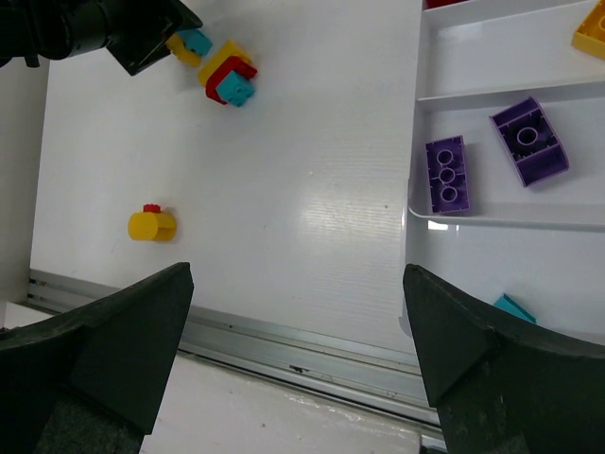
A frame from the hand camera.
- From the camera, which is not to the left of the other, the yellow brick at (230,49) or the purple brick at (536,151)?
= the purple brick
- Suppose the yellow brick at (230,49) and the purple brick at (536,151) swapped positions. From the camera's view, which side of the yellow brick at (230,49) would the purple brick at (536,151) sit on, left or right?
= left
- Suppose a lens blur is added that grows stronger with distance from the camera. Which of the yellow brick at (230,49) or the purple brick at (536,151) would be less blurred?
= the purple brick
